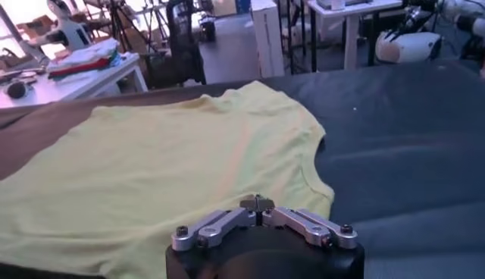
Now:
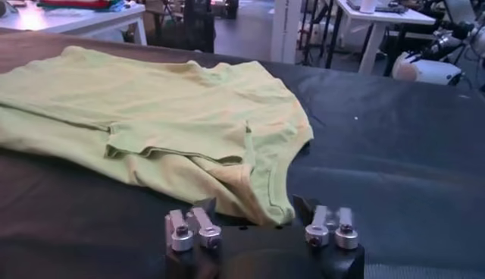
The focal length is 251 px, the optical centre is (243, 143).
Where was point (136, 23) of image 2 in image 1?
[133, 71]
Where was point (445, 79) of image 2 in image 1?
[428, 47]
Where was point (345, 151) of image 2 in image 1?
[353, 138]
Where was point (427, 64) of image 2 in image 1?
[407, 38]
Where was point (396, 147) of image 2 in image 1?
[394, 124]
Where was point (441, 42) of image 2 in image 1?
[413, 16]
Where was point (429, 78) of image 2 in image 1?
[412, 50]
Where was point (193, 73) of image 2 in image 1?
[208, 104]
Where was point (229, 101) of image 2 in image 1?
[246, 121]
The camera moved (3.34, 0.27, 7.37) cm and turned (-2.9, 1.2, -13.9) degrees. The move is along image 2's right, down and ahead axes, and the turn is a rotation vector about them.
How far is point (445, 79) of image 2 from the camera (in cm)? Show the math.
Match in image 1: (428, 47)
Lens distortion: small
Corrected for the turn = (428, 47) rotated by (2.9, -1.2, 13.9) degrees = (442, 81)
Shift in x = 442 - 445 = -3 px, too small to triangulate
Estimated depth ≈ 225.4 cm
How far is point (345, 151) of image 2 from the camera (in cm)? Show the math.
Match in image 1: (353, 138)
Lens distortion: small
Corrected for the turn = (353, 138) rotated by (2.9, -1.2, 13.9) degrees = (346, 151)
Shift in x = 346 - 345 = 1 px, too small to triangulate
Estimated depth ≈ 33.1 cm
